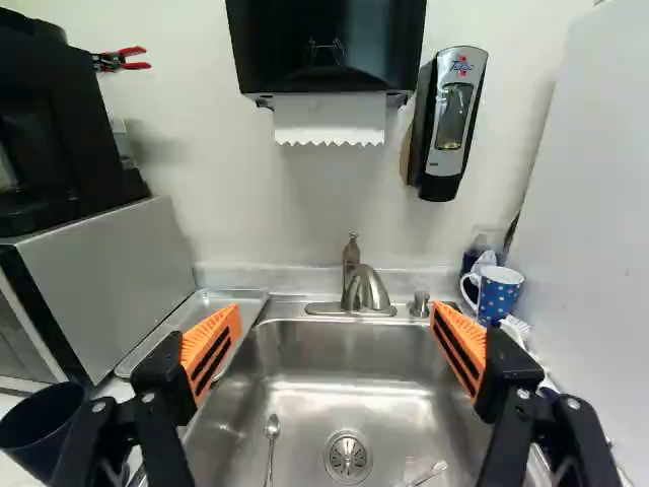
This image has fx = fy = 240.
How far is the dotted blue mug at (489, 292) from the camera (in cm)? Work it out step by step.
Real size ≈ 14.3 cm
Opposite edges: (470, 305), (519, 274)
Size in the image = √((519 - 470)² + (305 - 274)²) = 58 px
Depth = focal length × real size / size in the image = 240 × 14.3 / 58 = 59.2 cm
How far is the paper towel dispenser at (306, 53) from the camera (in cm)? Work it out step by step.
Real size ≈ 28.8 cm
Opposite edges: (234, 53), (420, 53)
Size in the image = 420 - 234 = 186 px
Depth = focal length × real size / size in the image = 240 × 28.8 / 186 = 37.2 cm
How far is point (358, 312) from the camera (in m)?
0.679
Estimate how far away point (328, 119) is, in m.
0.433
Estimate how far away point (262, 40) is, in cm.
36.1
